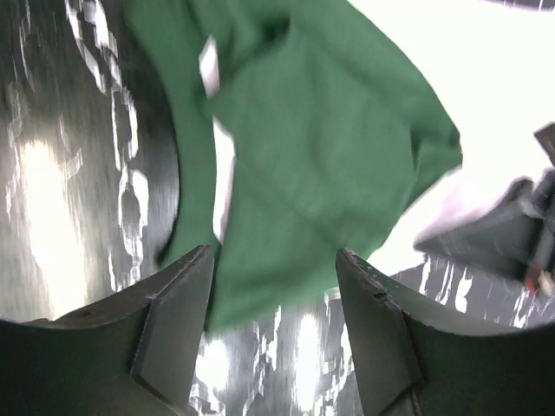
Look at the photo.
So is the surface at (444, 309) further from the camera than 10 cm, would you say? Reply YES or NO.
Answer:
NO
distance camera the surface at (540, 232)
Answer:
25.3 cm
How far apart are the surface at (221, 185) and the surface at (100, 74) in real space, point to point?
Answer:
9.9 cm
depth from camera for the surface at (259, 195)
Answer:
24.6 cm
